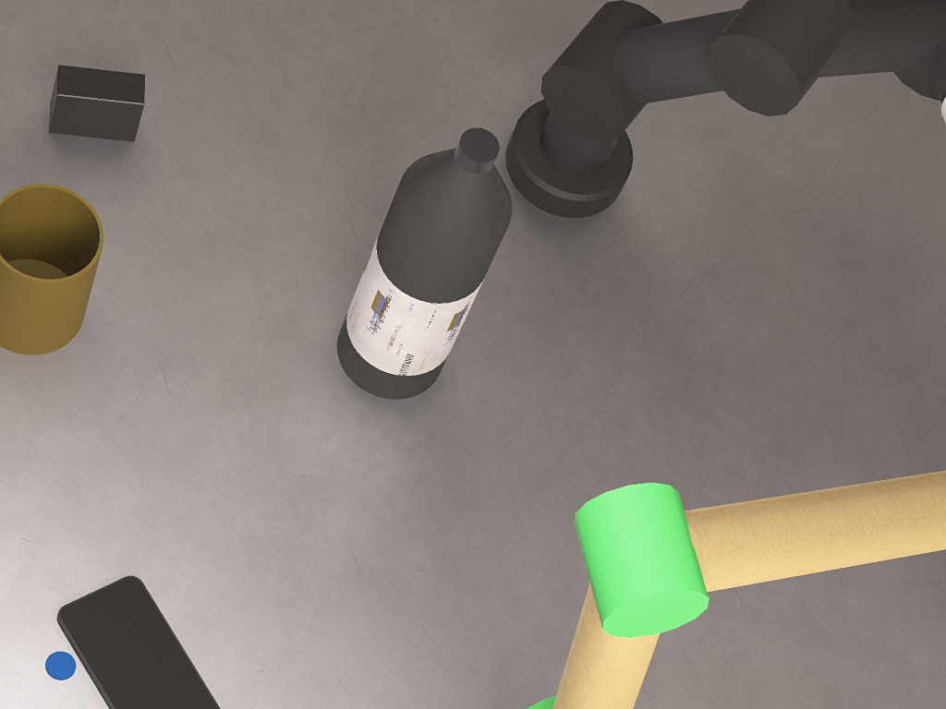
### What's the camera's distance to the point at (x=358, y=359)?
2.59 m.

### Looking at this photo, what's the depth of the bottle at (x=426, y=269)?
2.45 m.

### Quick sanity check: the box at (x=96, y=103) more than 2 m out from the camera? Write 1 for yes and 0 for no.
1

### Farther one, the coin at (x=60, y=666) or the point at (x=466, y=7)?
The point at (x=466, y=7).

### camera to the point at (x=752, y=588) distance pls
2.61 m.

